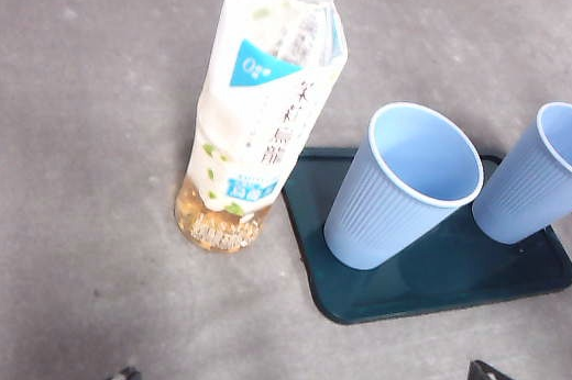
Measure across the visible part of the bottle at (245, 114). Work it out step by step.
Actual size ≈ 6.2 cm
Opposite edges: (198, 103), (310, 131)
Size in the image = √((310 - 198)² + (131 - 103)²) = 115 px
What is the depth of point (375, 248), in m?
0.36
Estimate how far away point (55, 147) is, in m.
0.36
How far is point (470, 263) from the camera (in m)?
0.43
